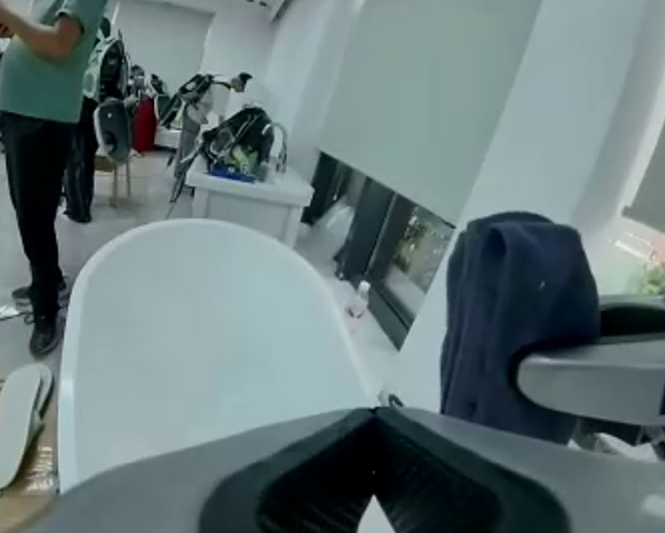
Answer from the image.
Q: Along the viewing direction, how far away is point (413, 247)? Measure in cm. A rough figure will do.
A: 134 centimetres
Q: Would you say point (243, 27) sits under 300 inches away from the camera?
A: Yes
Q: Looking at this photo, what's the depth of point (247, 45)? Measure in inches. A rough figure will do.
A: 142 inches
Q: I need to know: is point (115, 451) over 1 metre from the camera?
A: No
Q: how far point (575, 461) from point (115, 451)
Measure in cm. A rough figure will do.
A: 81 centimetres
